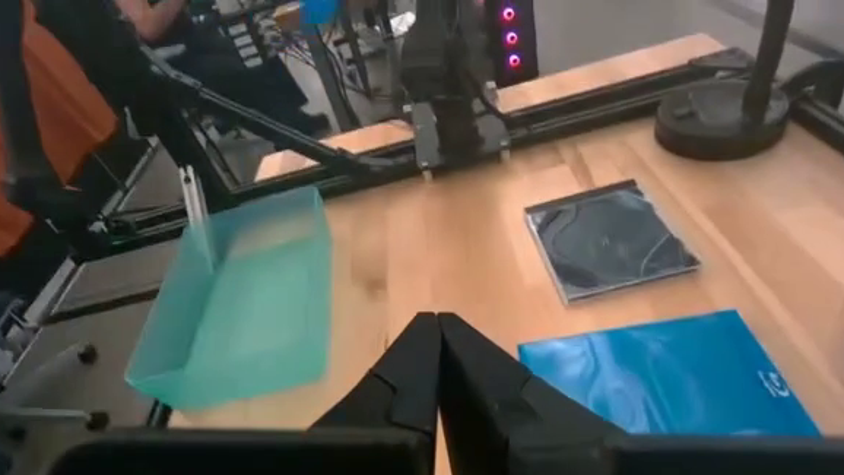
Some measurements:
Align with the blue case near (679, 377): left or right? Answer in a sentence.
I'd say right.

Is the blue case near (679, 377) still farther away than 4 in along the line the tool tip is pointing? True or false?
True.

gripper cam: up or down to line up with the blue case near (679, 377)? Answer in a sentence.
Move down in the image.

